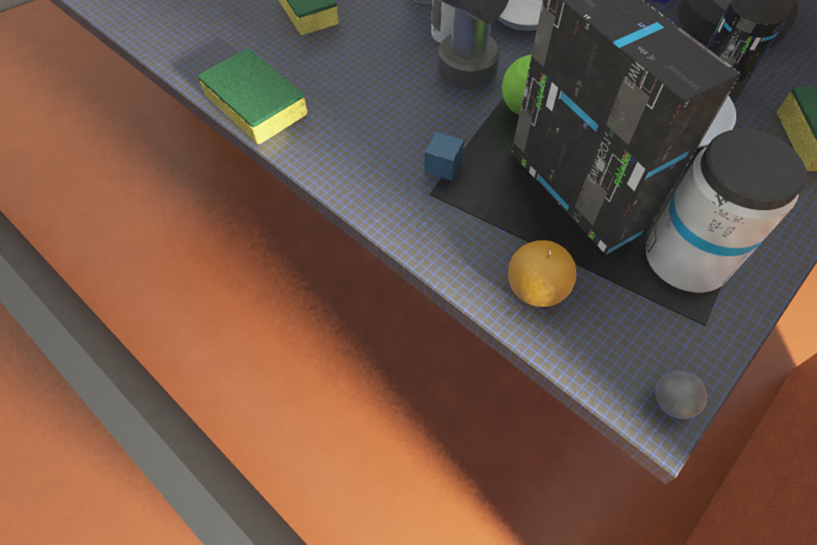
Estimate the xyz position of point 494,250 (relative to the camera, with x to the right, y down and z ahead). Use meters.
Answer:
(0.089, -0.023, 0.613)

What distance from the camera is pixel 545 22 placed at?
20.72 inches

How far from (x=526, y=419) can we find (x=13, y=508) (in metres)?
1.067

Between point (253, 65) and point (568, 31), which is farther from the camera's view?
point (253, 65)

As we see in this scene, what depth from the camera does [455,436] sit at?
1259 millimetres

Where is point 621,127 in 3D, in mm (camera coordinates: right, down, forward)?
(181, -123, 501)

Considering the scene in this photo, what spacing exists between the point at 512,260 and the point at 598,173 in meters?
0.115

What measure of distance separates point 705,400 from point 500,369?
852 mm

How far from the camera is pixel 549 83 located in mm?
560

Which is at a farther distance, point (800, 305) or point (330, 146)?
point (800, 305)

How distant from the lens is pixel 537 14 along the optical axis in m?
0.811

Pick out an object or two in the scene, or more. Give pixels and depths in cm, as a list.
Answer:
- jar (724,209): 48.0 cm
- ball (681,394): 49.1 cm

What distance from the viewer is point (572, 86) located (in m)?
0.533

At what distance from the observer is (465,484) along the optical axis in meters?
1.208

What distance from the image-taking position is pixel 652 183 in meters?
0.521

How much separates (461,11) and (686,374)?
45.1cm

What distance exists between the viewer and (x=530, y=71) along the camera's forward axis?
57.8 cm

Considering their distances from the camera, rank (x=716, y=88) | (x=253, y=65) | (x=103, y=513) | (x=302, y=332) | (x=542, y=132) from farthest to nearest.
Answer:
(x=302, y=332), (x=103, y=513), (x=253, y=65), (x=542, y=132), (x=716, y=88)
